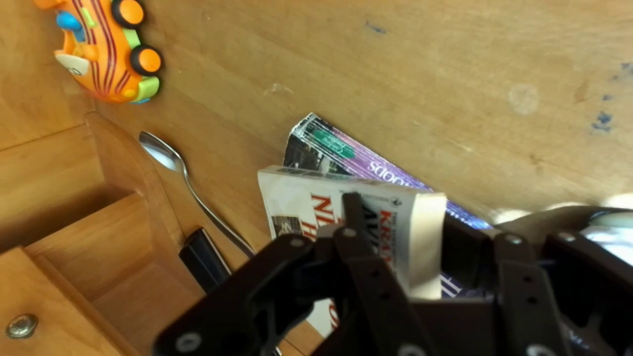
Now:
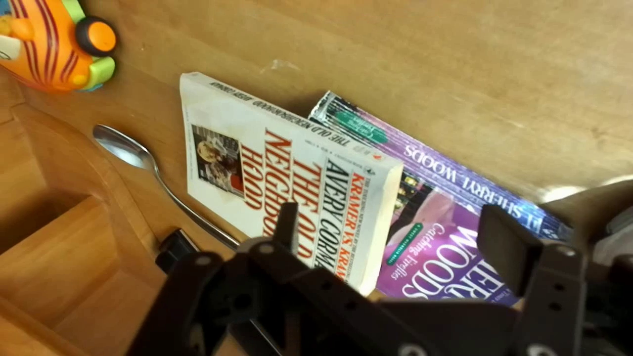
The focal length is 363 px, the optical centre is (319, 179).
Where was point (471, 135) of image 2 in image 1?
[429, 156]
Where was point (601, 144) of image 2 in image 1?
[539, 170]
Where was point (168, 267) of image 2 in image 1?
[189, 260]
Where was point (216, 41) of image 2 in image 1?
[232, 67]
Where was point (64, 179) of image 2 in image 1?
[117, 177]
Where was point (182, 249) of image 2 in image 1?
[201, 245]
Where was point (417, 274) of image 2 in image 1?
hidden
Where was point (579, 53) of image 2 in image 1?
[510, 87]
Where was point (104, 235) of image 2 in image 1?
[142, 228]
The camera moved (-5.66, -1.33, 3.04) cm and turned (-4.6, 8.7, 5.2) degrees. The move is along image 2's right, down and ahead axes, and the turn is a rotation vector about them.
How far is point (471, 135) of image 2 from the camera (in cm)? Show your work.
Same point in image 1: (429, 156)
Lens distortion: small
Corrected for the turn = (429, 156) rotated by (4.6, -8.7, -5.2) degrees = (368, 121)
Parallax in x = 368 - 471 = -103 px
Pixels from centre = 368 - 319 = 49 px
Depth = (focal length · move right - pixels from centre · move ahead) / parallax = (363 · (-5.66) - 49 · 3.04) / (-103) = (-2054.58 - 148.96) / (-103) = -2203.54 / (-103) = 21.4 cm
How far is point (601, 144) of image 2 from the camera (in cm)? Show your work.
Same point in image 1: (539, 170)
Lens distortion: small
Corrected for the turn = (539, 170) rotated by (4.6, -8.7, -5.2) degrees = (468, 126)
Parallax in x = 468 - 601 = -133 px
Pixels from centre = 468 - 319 = 149 px
Depth = (focal length · move right - pixels from centre · move ahead) / parallax = (363 · (-5.66) - 149 · 3.04) / (-133) = (-2054.58 - 452.96) / (-133) = -2507.54 / (-133) = 18.9 cm
